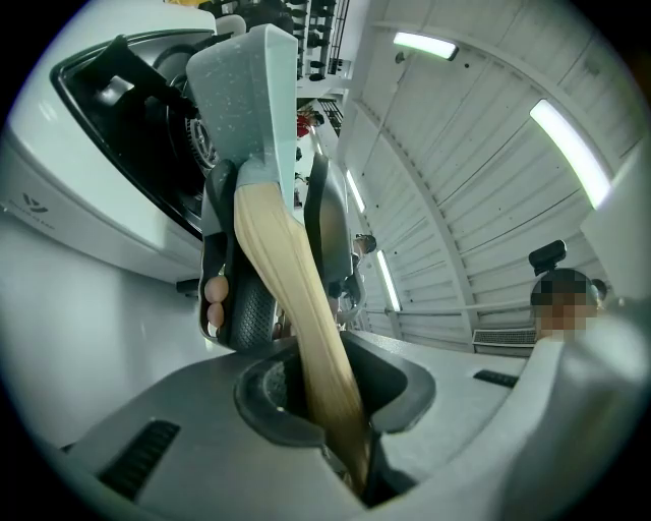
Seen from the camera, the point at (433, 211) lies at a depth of 1.74 metres.
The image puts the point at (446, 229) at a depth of 1.67 metres.
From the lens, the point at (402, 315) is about 3.03 metres away.
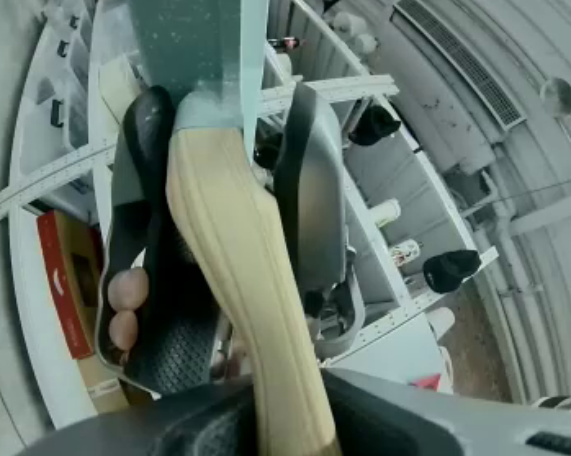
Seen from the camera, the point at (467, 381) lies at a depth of 1.34 metres.
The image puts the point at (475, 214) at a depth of 1.47 metres.
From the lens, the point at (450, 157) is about 1.50 metres away.
